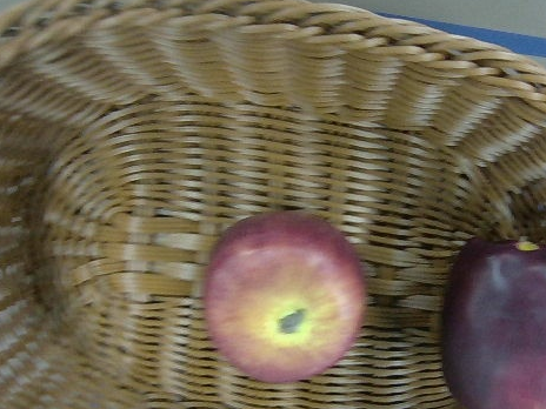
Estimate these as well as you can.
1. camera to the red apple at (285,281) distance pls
~21.6 centimeters.
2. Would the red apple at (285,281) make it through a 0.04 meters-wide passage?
No.
